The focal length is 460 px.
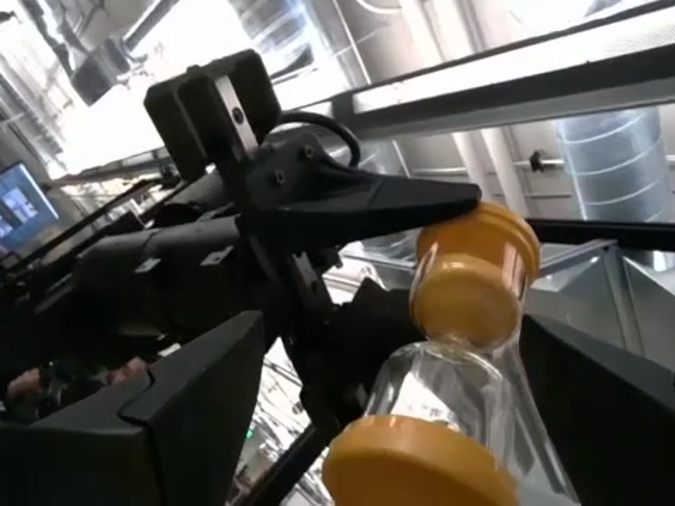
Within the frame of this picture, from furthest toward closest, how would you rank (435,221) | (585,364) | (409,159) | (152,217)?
1. (409,159)
2. (152,217)
3. (435,221)
4. (585,364)

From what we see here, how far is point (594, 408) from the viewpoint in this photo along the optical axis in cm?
7.6

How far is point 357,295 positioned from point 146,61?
4.27 m

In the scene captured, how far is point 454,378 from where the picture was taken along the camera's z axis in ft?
0.37

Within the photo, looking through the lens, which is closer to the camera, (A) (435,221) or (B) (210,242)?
(A) (435,221)

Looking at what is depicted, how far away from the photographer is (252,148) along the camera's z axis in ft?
0.60

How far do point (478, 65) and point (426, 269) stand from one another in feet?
4.88

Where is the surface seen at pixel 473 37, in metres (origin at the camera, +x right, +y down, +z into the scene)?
(0.683, -1.085, 2.274)

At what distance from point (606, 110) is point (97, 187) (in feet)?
14.54

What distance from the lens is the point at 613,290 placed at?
1.88 metres

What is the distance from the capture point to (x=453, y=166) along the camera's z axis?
2.79m

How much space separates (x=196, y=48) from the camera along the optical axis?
3302mm

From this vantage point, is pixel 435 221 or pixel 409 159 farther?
pixel 409 159

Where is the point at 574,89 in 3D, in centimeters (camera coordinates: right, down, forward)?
(63.2, -43.7, 119.6)

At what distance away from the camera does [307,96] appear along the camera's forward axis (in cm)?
277.8

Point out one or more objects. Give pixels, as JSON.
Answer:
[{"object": "orange-capped clear hourglass", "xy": [457, 352]}]

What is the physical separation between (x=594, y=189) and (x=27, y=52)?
5.18 m

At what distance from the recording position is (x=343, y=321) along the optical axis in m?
0.21
